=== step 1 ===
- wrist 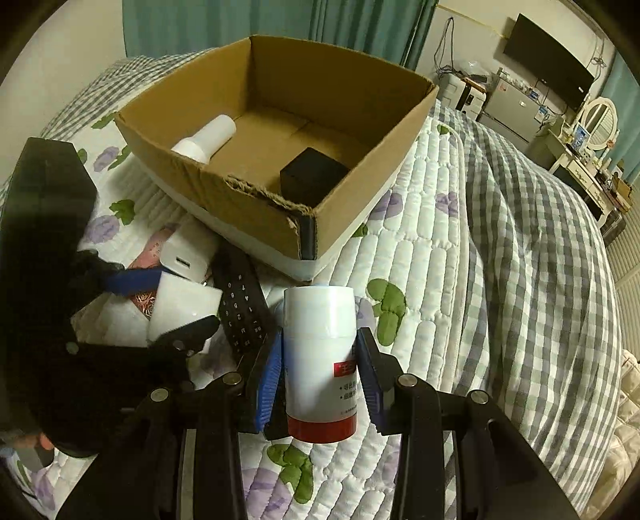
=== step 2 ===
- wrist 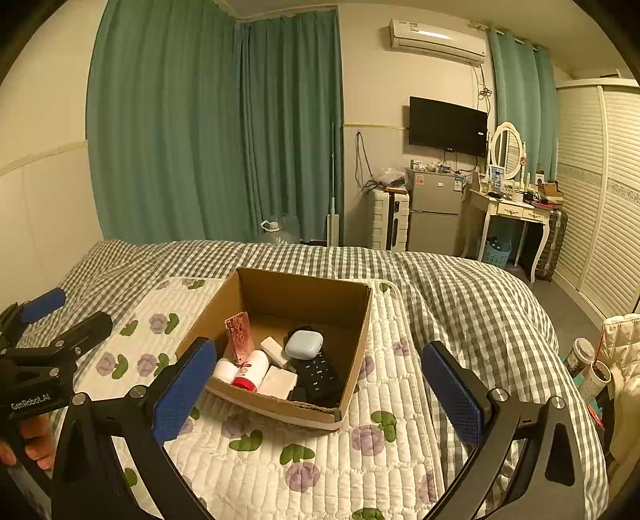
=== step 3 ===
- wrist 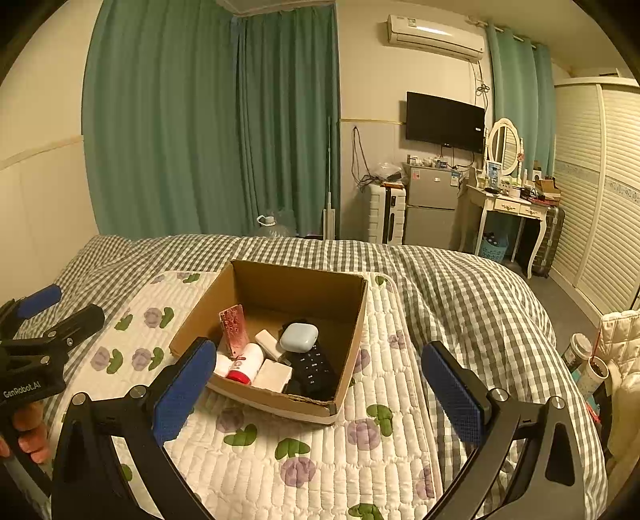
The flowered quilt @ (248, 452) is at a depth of 24 cm.
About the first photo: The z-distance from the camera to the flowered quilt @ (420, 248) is 19 cm.
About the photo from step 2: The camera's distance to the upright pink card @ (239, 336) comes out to 34 cm.
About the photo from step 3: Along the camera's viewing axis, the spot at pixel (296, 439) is 26 cm out.
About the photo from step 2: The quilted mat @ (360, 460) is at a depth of 23 cm.
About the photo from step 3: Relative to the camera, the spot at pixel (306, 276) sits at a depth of 36 cm.
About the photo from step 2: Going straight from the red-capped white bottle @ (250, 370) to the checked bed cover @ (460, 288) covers 37 cm.
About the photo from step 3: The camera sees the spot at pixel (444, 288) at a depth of 39 cm.
